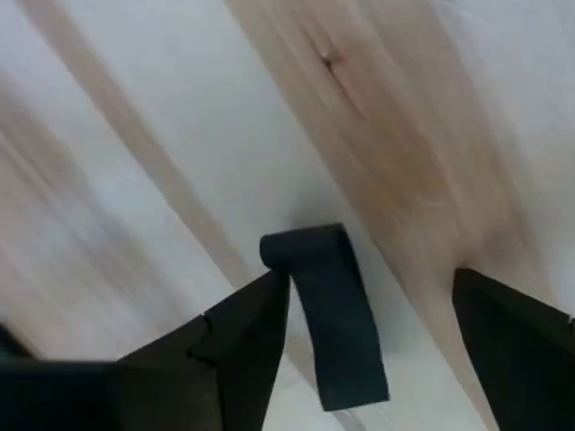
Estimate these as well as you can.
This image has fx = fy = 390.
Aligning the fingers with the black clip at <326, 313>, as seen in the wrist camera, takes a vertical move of 0.005 m down.
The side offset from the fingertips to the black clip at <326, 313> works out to 0.013 m to the left.
